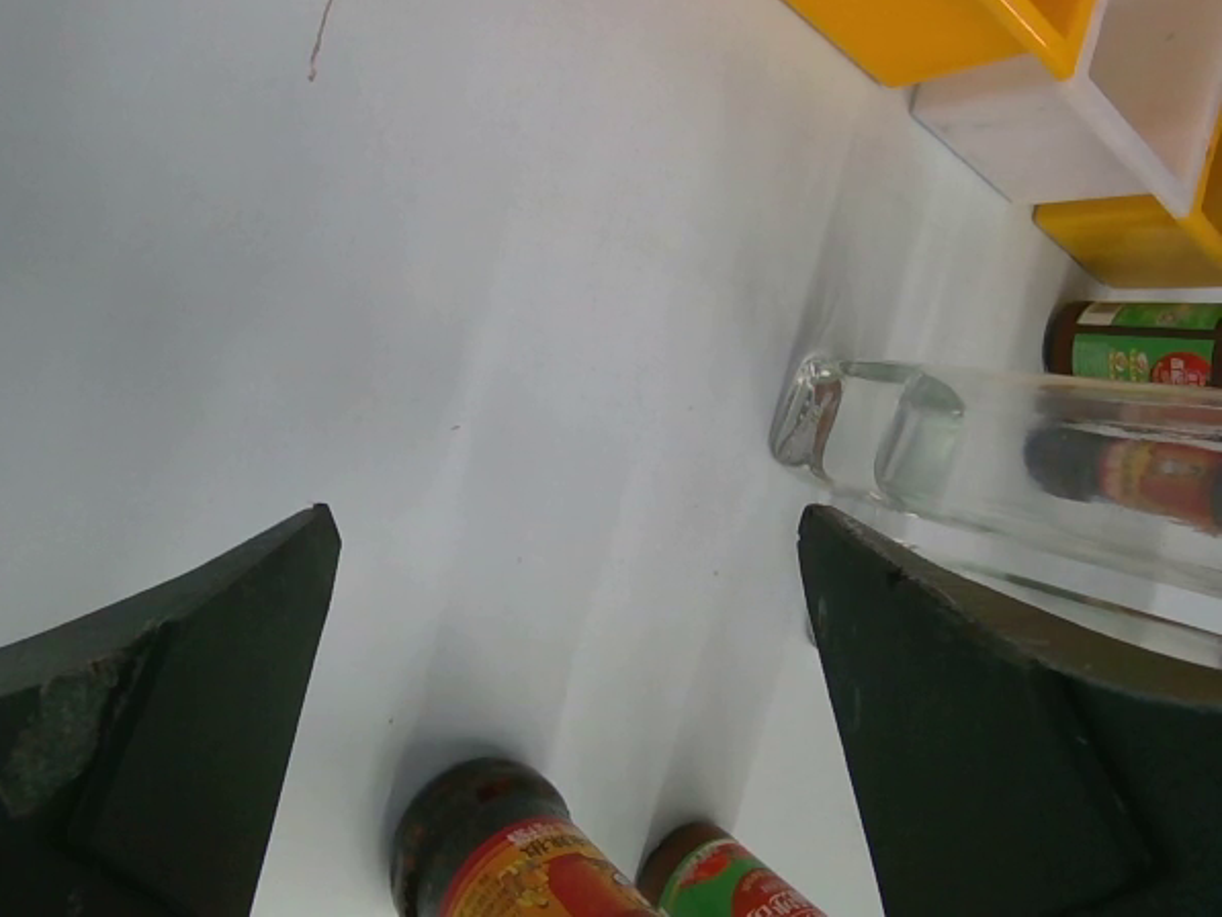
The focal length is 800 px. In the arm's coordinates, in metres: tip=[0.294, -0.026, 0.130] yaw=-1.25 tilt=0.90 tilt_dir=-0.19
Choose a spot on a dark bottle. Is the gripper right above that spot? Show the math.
Dark bottle: at (488, 840)
Spot straight below the gripper: (366, 449)
Gap right in the image ≈ 0.022 m
Gap up in the image ≈ -0.121 m
Image right, in the arm's axes = (cos(yaw), sin(yaw)) = (cos(-1.25), sin(-1.25)) = (0.315, -0.949)
Image up, in the arm's axes = (-sin(yaw), cos(yaw)) = (0.949, 0.315)
Move = gap right · image right + gap up · image up = 0.022 · (0.315, -0.949) + (-0.121) · (0.949, 0.315) = (-0.108, -0.059) m
Goal = tip + move = (0.294, -0.026) + (-0.108, -0.059) = (0.186, -0.085) m
Distance to move = √((-0.108)² + (-0.059)²) = 0.123 m
Lined up (within 0.02 m)? 0.123 ≥ 0.02, so no
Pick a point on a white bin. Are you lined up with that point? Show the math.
White bin: at (1120, 129)
Spot straight below the gripper: (366, 449)
Gap right in the image ≈ 0.300 m
Gap up in the image ≈ 0.117 m
Image right, in the arm's axes = (cos(yaw), sin(yaw)) = (cos(-1.25), sin(-1.25)) = (0.315, -0.949)
Image up, in the arm's axes = (-sin(yaw), cos(yaw)) = (0.949, 0.315)
Move = gap right · image right + gap up · image up = 0.300 · (0.315, -0.949) + 0.117 · (0.949, 0.315) = (0.206, -0.248) m
Goal = tip + move = (0.294, -0.026) + (0.206, -0.248) = (0.500, -0.274) m
Distance to move = √(0.206² + (-0.248)²) = 0.322 m
Lined up (within 0.02 m)? 0.322 ≥ 0.02, so no
